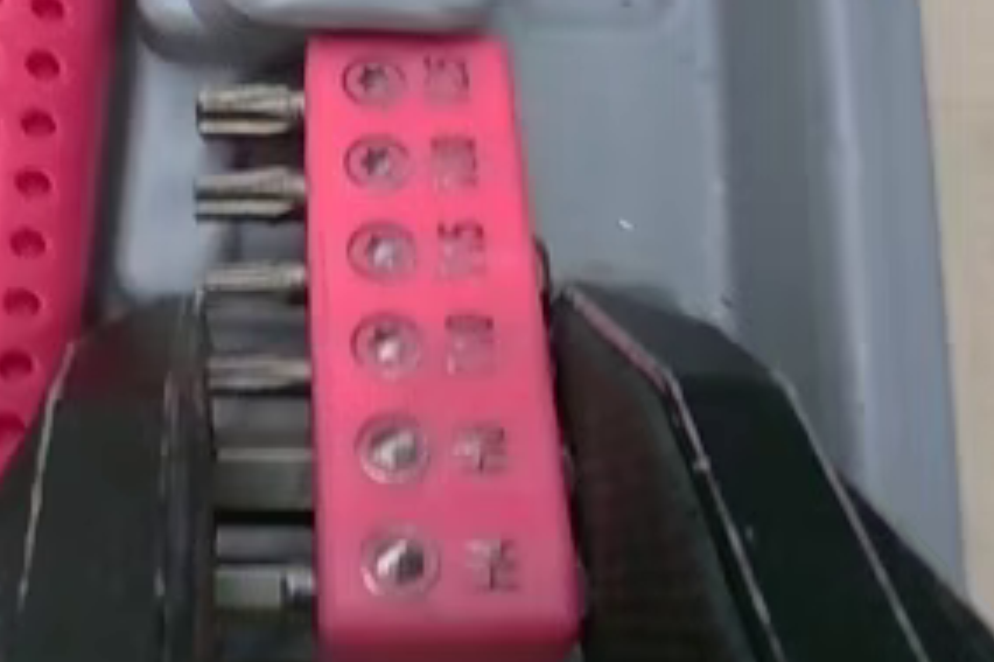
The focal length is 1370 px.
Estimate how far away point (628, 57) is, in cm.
12.1
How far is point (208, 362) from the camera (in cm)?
9.8
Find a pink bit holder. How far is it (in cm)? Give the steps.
Position in the image: (442, 271)
Edges: (312, 360), (550, 354)
Apparent size = √((550 - 312)² + (360 - 354)²) = 238 px
Physical size ≈ 1.6 cm
Depth = focal length × physical size / apparent size = 1370 × 1.6 / 238 = 9.2 cm
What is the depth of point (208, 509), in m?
0.089
